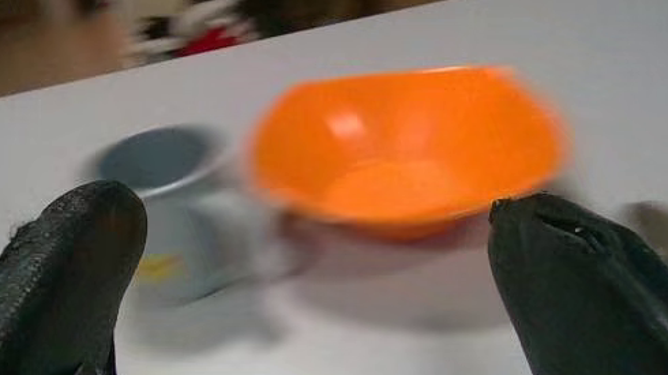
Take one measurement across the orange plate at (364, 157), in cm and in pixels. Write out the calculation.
Real size: about 18.4 cm
Opposite edges: (254, 167), (565, 141)
Size in the image = sqrt((565 - 254)^2 + (167 - 141)^2) = 312 px
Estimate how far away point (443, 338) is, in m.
0.29
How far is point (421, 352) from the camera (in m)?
0.28
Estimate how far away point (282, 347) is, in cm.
30.2
